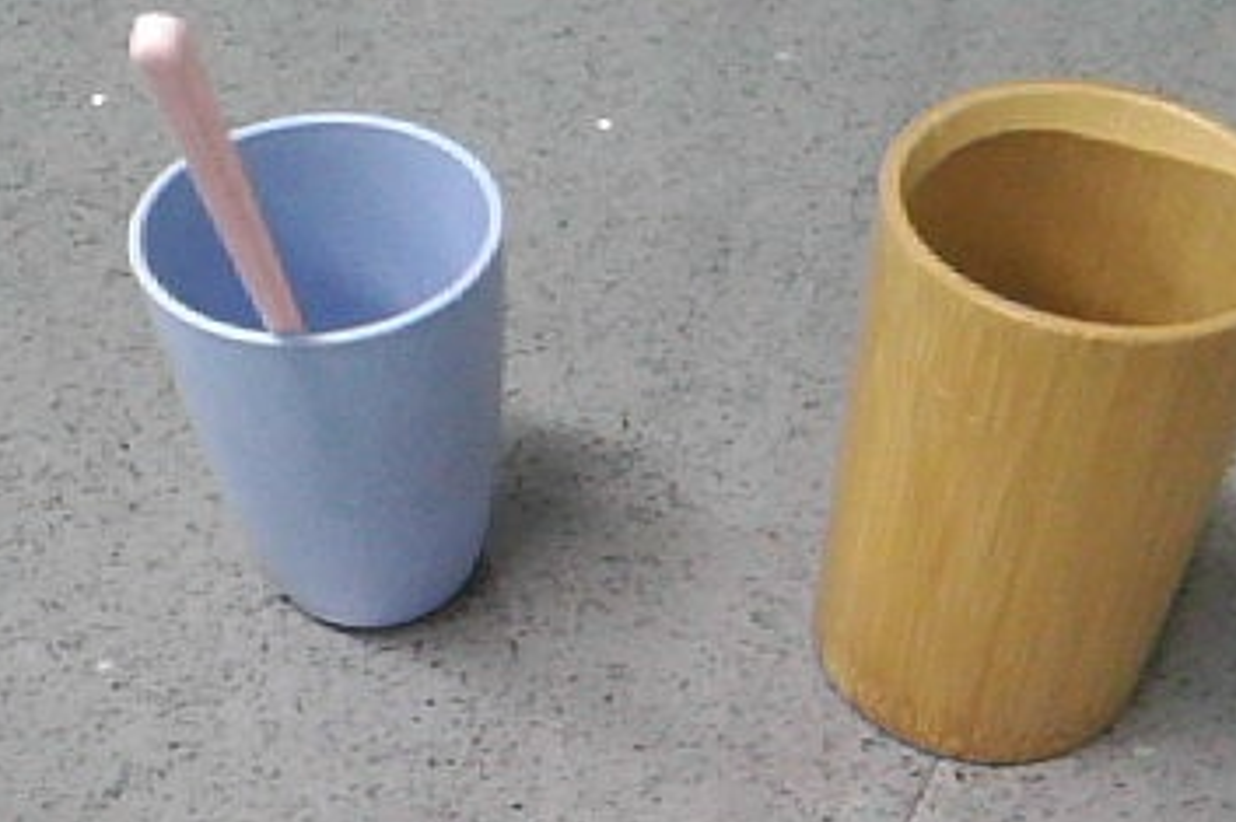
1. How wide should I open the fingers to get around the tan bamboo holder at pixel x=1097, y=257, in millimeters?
76 millimeters
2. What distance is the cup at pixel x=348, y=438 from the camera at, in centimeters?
36.2 centimeters
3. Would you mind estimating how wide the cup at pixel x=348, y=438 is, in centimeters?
6.9 centimeters
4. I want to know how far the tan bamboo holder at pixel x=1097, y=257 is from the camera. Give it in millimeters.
377 millimeters
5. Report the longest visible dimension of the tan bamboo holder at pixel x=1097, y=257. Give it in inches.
5.8 inches
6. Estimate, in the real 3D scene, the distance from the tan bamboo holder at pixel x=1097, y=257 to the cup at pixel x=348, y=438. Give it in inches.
6.6 inches
